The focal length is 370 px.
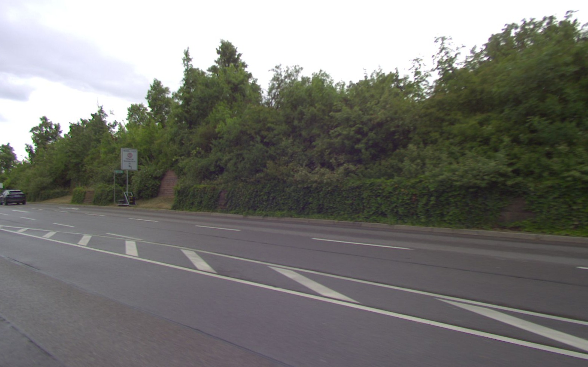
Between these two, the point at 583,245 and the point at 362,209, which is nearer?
the point at 583,245

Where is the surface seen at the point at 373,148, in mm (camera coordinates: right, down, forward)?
(3208, -1378, 15333)

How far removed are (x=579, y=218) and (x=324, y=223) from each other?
7.75m

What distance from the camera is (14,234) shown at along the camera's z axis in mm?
13208

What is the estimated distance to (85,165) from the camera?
39222 mm

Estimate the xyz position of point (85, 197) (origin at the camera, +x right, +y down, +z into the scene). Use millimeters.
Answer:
(-19313, 1214, 33757)

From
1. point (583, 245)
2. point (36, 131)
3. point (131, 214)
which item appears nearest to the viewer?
point (583, 245)

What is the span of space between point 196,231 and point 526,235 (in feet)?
33.1

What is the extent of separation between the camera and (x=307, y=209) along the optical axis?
15.8 meters

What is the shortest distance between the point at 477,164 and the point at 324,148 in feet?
21.6

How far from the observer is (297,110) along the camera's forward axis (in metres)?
19.1

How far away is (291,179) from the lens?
16.6 m

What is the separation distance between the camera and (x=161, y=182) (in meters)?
29.0

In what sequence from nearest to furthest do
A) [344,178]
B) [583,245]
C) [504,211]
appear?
[583,245]
[504,211]
[344,178]

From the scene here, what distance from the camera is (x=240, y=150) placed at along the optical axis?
68.4 feet

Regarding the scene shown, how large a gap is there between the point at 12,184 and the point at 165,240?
6633 centimetres

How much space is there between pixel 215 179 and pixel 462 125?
14227mm

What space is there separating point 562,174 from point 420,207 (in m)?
3.87

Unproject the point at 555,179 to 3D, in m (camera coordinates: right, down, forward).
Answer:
(7.01, -0.11, 10.34)

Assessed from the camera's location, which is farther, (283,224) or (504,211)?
(283,224)

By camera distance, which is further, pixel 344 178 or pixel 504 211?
pixel 344 178

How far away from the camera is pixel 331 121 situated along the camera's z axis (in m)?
17.6

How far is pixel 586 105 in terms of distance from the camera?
1066cm
